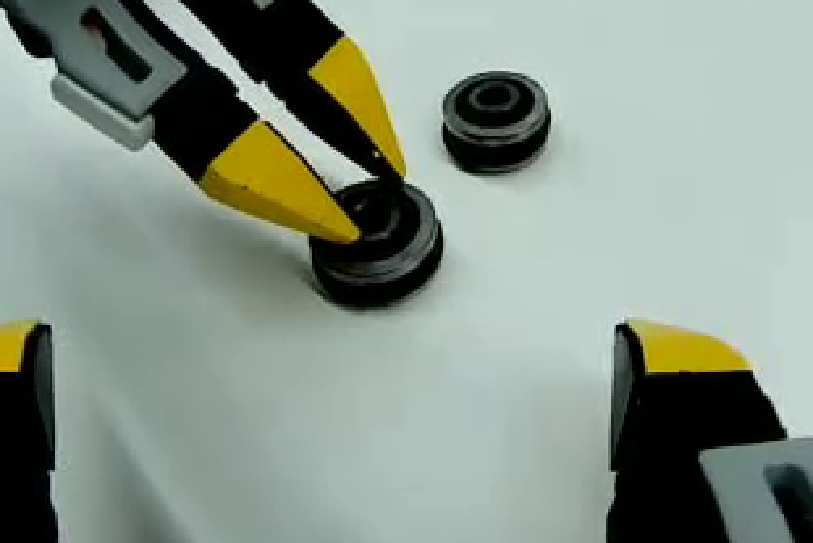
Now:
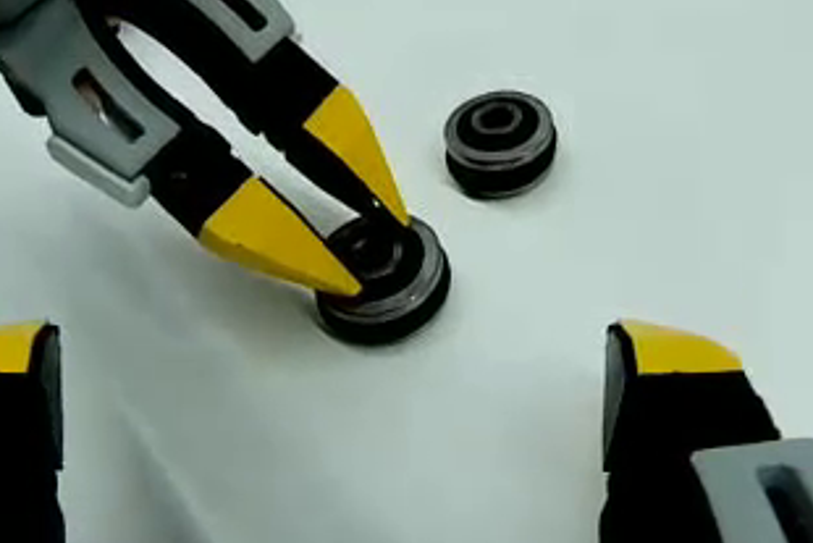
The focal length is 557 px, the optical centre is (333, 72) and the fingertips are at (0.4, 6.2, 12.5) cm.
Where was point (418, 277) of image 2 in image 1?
[413, 243]
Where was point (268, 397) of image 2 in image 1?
[256, 359]
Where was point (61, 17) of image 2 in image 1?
out of view
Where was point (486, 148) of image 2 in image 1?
[482, 123]
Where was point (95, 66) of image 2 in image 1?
[104, 6]
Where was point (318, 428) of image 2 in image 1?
[307, 391]
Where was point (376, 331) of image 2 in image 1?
[368, 293]
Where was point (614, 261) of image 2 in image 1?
[608, 244]
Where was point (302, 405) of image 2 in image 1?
[290, 368]
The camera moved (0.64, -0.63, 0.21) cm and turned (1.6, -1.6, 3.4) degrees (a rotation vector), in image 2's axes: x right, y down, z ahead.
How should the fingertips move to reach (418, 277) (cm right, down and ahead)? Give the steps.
Same point in image 1: (413, 243)
Lens distortion: small
Corrected for the turn = (413, 243) rotated by (-1.6, 1.6, -3.4) degrees = (440, 255)
Disparity in x = 440 − 418 = 22 px
Pixels from centre = 440 − 333 = 107 px
Depth = (focal length × move right − pixels from centre × move ahead) ÷ disparity = (557 × 0.64 − 107 × 0.21) ÷ 22 = (356.48 − 22.47) ÷ 22 = 334.01 ÷ 22 = 15.2 cm
Right of the camera ≈ 2.5 cm
Down from the camera ≈ 5.9 cm
Offset = (right, down, depth) − fingertips = (2.5, 5.9, 15.2) − (0.4, 6.2, 12.5) = (2.1, -0.3, 2.7) cm
Between the fingers? no
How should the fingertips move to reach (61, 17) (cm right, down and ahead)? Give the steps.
Same point in image 1: out of view, so can't triangulate
Depth ≈ 14.9 cm
Right of the camera ≈ -8.0 cm
Down from the camera ≈ -1.6 cm
Offset = (right, down, depth) − fingertips = (-8.0, -1.6, 14.9) − (0.4, 6.2, 12.5) = (-8.4, -7.8, 2.4) cm
Between the fingers? no
